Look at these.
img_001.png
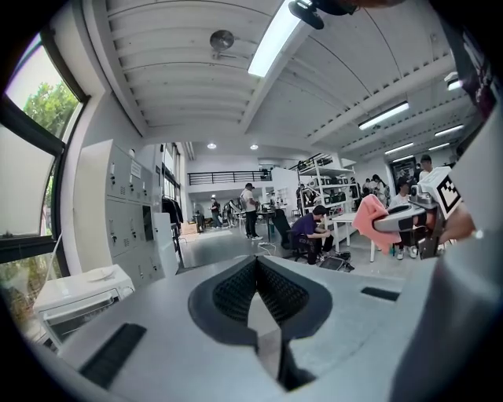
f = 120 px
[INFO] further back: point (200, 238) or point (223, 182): point (223, 182)
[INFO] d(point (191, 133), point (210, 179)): 3.6 meters
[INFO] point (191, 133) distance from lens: 1.9 meters
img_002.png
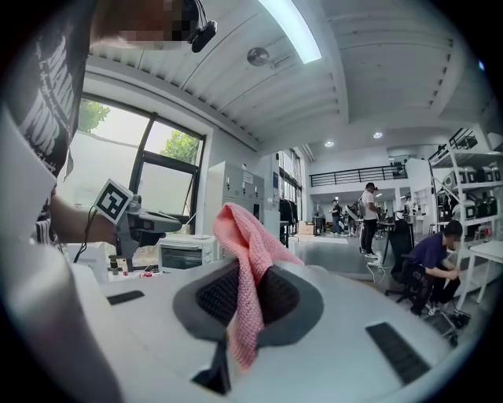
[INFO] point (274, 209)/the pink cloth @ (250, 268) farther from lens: point (274, 209)
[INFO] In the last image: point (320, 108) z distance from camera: 1.5 meters
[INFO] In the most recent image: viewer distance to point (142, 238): 0.2 meters
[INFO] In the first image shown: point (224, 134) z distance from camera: 2.0 meters
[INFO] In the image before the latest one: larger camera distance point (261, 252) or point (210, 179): point (210, 179)
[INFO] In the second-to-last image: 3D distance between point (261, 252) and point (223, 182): 4.0 meters
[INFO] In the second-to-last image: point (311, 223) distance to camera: 1.9 meters
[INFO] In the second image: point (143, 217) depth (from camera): 0.2 meters
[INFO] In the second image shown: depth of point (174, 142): 1.6 meters
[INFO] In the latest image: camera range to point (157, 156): 1.3 meters
